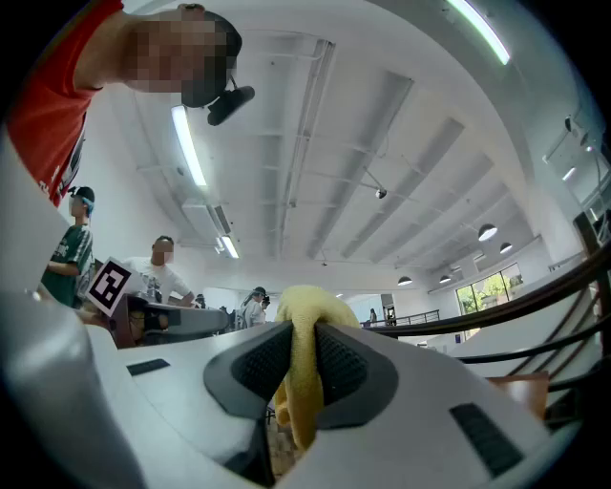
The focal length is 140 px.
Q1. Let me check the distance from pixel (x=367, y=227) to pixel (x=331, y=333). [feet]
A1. 14.4

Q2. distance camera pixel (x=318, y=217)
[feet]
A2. 11.7

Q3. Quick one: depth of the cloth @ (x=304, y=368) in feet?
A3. 0.3

